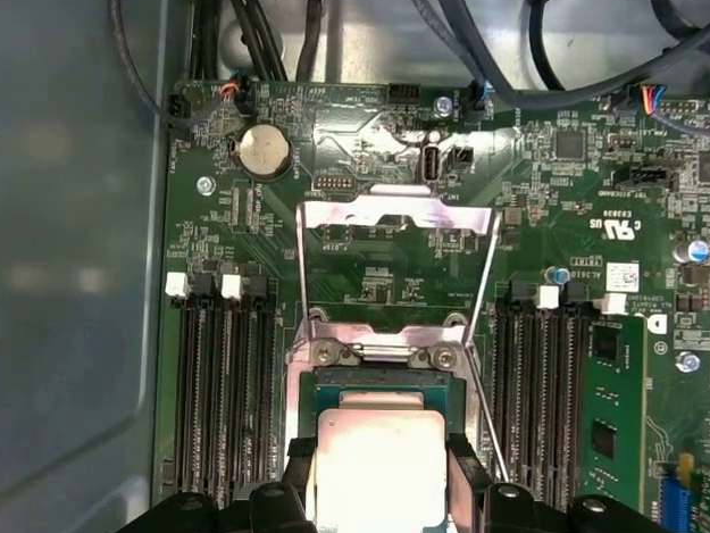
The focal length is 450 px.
<question>How far from the camera would you say the spot at (144, 291) is? Measure in millimeters. Digits only.</question>
<answer>172</answer>
<question>Where along the depth axis is the spot at (706, 240), counting from the camera? Measure in millimeters. Digits only.</question>
<answer>178</answer>
<question>For the spot at (607, 421) and the spot at (330, 83), whose distance to the camera is larger?</question>
<answer>spot at (330, 83)</answer>
